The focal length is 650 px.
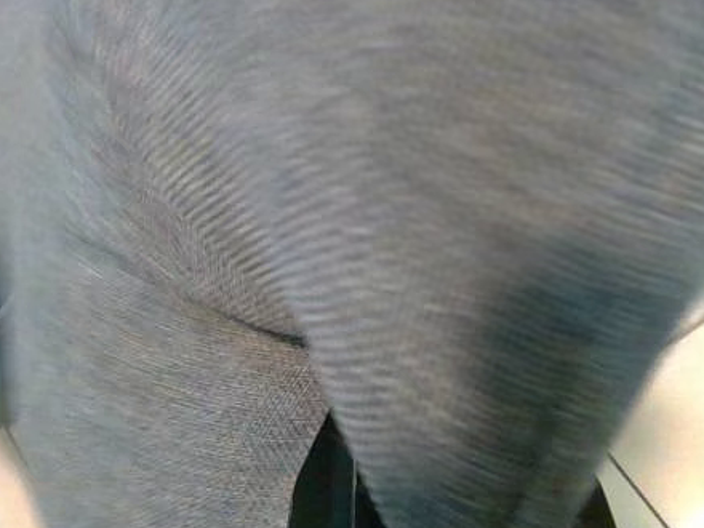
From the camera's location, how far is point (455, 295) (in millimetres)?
62

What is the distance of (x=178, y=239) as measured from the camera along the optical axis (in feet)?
0.343

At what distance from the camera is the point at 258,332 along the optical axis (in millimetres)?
108

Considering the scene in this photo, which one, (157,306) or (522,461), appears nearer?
(522,461)

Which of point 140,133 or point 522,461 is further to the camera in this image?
point 140,133

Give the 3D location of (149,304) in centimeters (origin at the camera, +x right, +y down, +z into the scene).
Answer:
(-3.5, 0.7, 11.4)

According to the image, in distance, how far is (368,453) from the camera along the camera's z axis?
0.066 meters

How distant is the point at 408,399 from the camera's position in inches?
2.48

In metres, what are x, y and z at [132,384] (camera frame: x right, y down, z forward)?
(-0.039, 0.022, 0.119)

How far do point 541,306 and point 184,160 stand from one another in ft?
0.185

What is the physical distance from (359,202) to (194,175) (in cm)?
3.6

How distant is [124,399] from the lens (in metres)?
0.120

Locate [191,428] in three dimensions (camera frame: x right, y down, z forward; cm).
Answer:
(-2.8, 2.8, 11.4)

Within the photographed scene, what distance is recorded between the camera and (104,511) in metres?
0.124

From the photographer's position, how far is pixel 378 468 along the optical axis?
66 mm

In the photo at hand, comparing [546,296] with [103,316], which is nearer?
[546,296]

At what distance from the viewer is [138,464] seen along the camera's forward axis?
0.119 m

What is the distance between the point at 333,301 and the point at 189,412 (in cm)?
5.7

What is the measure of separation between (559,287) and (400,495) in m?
0.026

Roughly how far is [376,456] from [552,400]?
1.8 cm

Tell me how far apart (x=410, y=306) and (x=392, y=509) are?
0.069 ft
